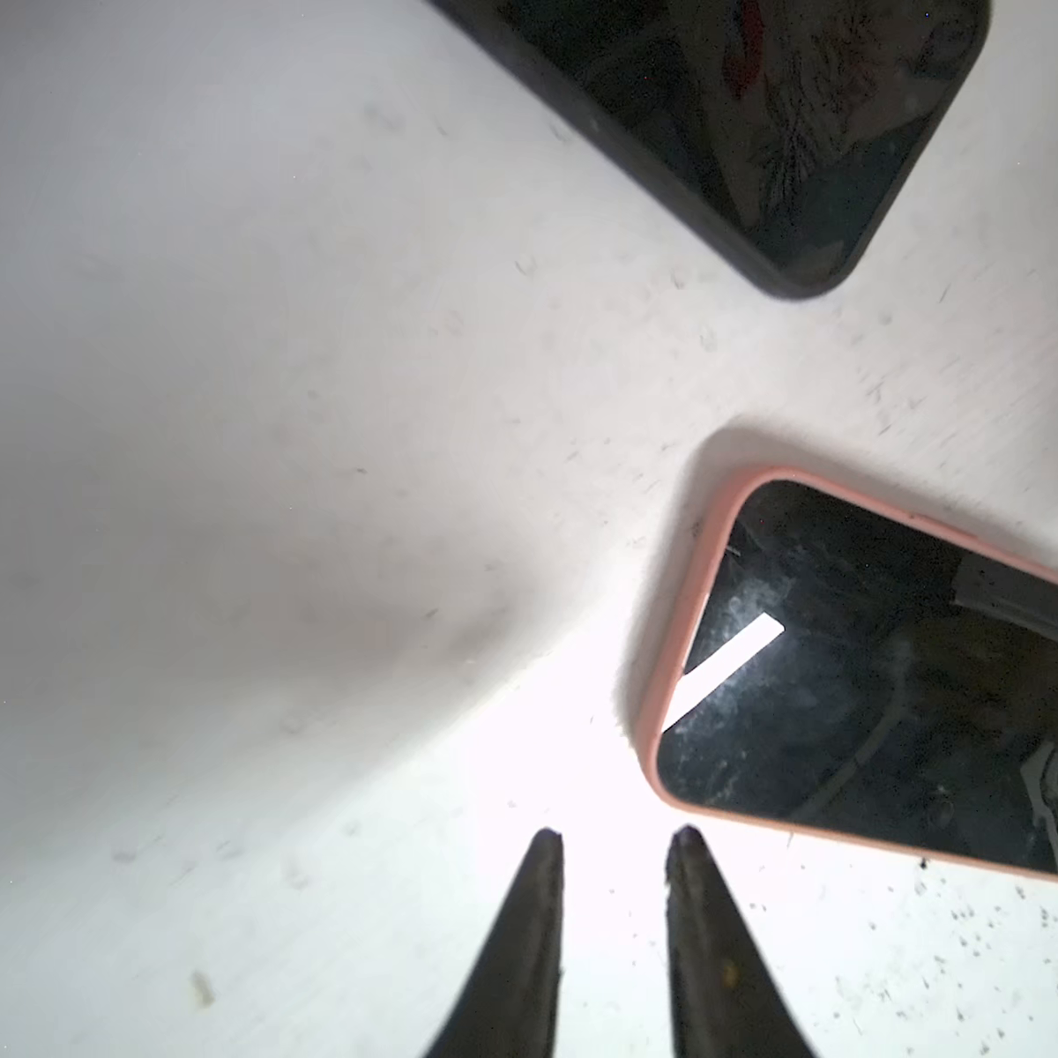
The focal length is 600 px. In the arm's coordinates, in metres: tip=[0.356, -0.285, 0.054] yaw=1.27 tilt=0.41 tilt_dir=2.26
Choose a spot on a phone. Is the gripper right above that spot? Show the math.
Phone: at (897, 692)
Going straight down, the gripper lands at: (565, 734)
Offset right in the image ~ 0.078 m
Offset up in the image ~ 0.005 m
Image right, in the arm's axes = (cos(yaw), sin(yaw)) = (cos(1.27), sin(1.27)) = (0.296, 0.955)
Image up, in the arm's axes = (-sin(yaw), cos(yaw)) = (-0.955, 0.296)
Move = offset right * image right + offset up * image up = 0.078 * (0.296, 0.955) + 0.005 * (-0.955, 0.296) = (0.018, 0.076) m
Goal = tip + move = (0.356, -0.285) + (0.018, 0.076) = (0.374, -0.209) m
Length of the move = sqrt(0.018**2 + 0.076**2) = 0.078 m
Lined up (within 0.02 m)? 0.078 >= 0.02, so no
